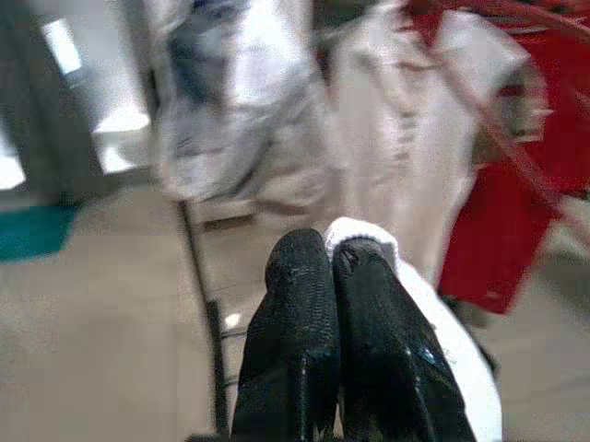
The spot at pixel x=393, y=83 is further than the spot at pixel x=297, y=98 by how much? 13.7 centimeters.
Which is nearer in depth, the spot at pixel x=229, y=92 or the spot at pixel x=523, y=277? The spot at pixel x=229, y=92.
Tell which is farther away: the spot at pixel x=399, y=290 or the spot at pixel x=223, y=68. The spot at pixel x=223, y=68.
